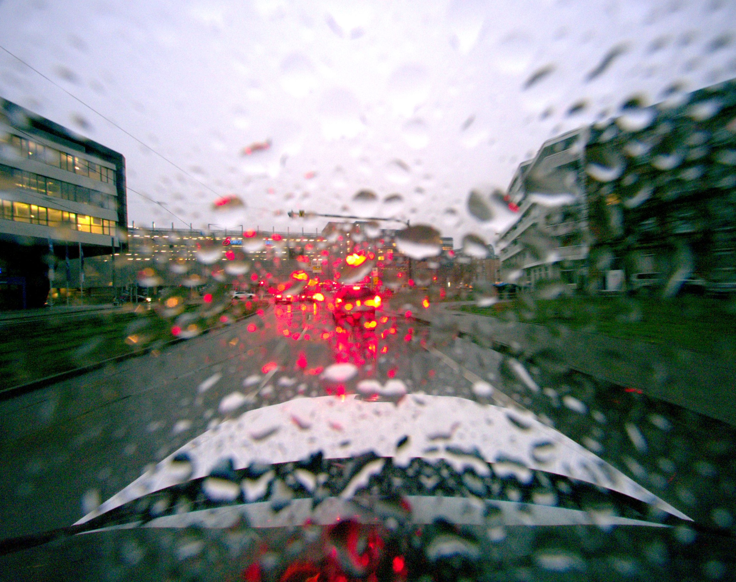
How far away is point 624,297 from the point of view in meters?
19.1

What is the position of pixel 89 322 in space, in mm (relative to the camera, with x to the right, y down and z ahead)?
(-15736, 1831, 15252)

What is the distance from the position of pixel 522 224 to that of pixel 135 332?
162 ft

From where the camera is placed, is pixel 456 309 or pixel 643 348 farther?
pixel 456 309

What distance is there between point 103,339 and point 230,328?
12.0 ft

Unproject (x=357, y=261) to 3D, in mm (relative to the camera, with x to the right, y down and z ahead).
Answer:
(-1726, -3068, 30788)

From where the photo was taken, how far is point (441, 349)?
6955mm

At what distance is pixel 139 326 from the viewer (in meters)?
12.5

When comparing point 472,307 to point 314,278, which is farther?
point 314,278

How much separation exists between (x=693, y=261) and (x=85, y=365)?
41.2 m

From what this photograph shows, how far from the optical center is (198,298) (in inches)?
3103

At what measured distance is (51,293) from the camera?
25.0 metres

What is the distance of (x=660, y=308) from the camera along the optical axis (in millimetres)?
11775

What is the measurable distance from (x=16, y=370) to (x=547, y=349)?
34.6ft

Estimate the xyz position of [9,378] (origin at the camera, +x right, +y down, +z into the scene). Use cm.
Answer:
(-611, 147, 463)

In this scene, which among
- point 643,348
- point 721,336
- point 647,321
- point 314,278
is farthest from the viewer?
point 314,278

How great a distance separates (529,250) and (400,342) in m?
43.2

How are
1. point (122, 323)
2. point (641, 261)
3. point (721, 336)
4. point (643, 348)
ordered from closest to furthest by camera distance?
point (643, 348)
point (721, 336)
point (122, 323)
point (641, 261)

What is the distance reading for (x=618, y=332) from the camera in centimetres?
717

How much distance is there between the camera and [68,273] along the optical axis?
27262mm

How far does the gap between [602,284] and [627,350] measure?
31.7 metres

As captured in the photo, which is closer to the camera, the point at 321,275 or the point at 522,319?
the point at 522,319

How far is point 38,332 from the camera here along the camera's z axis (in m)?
11.7
